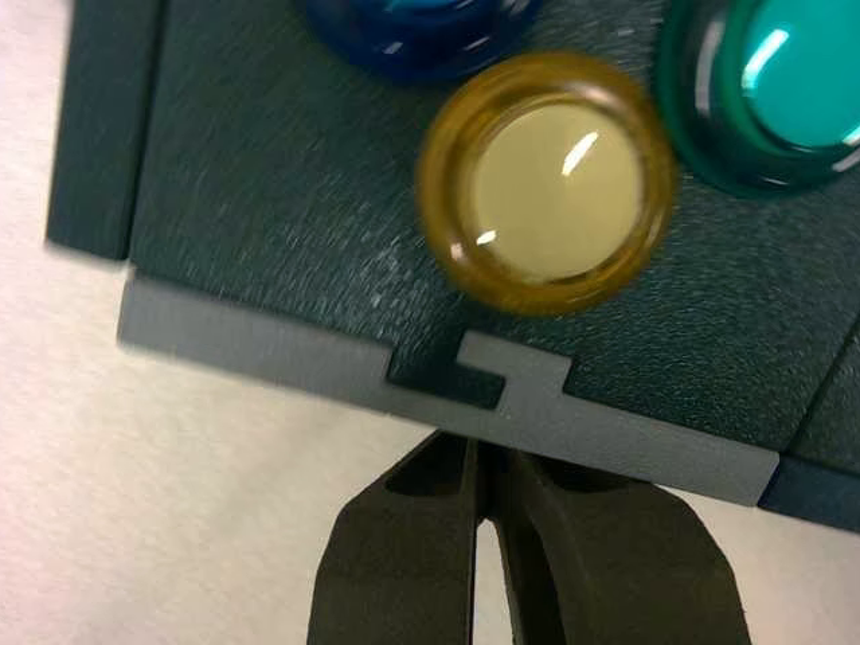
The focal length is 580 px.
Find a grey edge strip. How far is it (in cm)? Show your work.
Position in the image: (280, 351)
Edges: (125, 291), (778, 465)
Size in the image = sqrt((778 - 125)^2 + (465 - 291)^2) = 676 px
Real size: about 9.9 cm
Distance = focal length * real size / size in the image = 580 * 9.9 / 676 = 8.5 cm
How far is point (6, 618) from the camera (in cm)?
19.2
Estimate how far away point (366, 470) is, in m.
0.182
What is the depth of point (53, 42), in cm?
14.3
